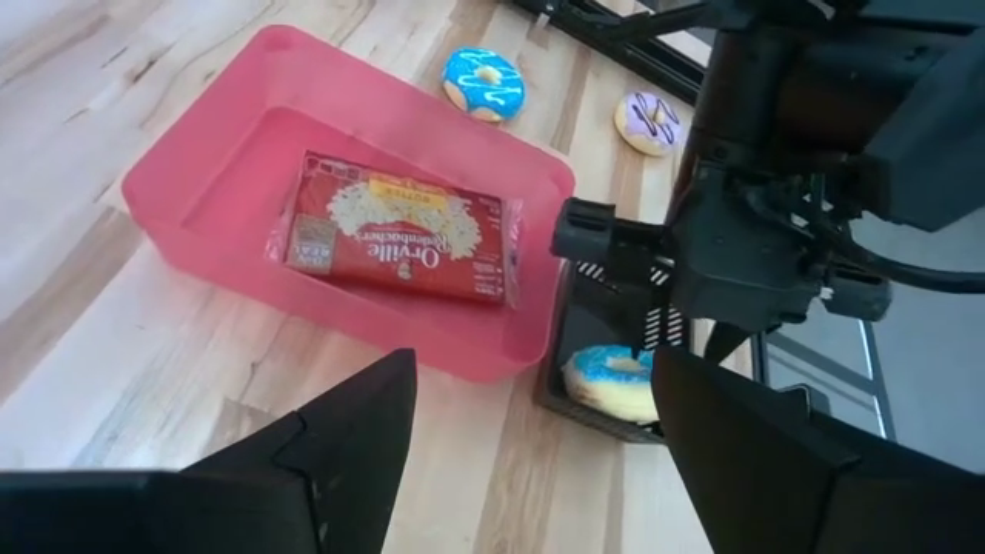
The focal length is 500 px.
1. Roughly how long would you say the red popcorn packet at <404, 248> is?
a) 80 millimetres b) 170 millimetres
b)
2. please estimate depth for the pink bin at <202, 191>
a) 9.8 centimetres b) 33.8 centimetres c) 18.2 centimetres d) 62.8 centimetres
b)
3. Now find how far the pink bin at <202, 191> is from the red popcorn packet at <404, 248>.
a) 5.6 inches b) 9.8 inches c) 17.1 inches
a)
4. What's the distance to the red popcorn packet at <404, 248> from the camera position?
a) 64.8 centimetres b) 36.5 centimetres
b)
